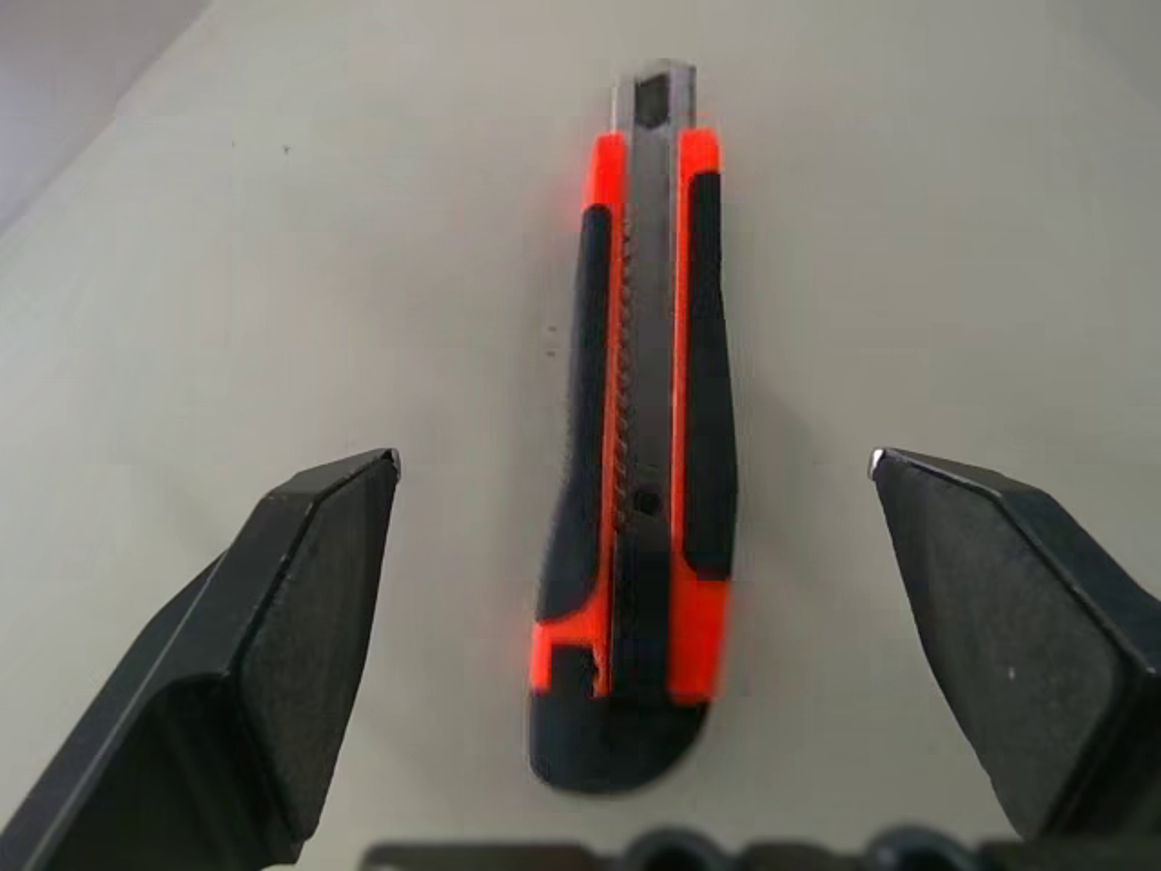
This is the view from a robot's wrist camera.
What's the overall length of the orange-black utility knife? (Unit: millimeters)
135
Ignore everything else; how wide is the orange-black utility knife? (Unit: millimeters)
29
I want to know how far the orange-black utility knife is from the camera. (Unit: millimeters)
123
